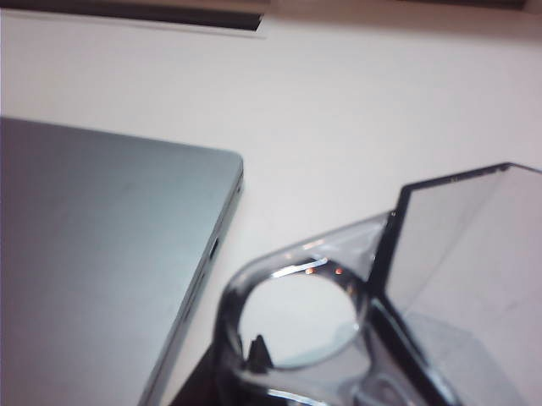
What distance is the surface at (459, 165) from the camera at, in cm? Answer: 25.6 centimeters.
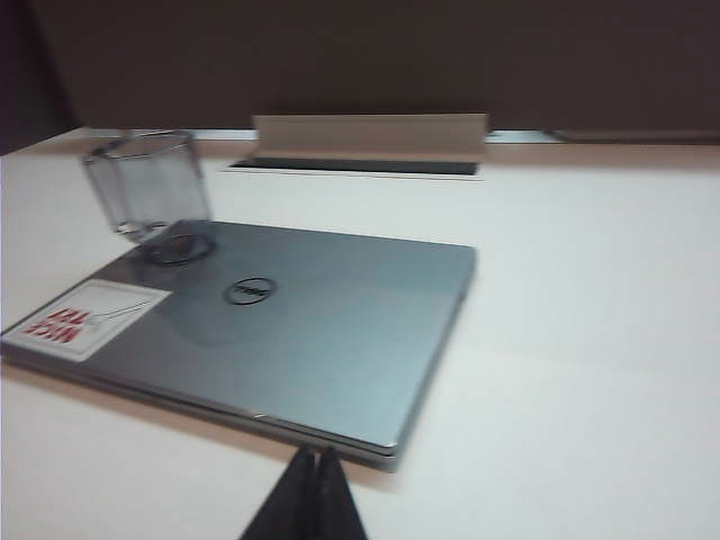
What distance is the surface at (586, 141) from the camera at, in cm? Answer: 71.8 centimeters.
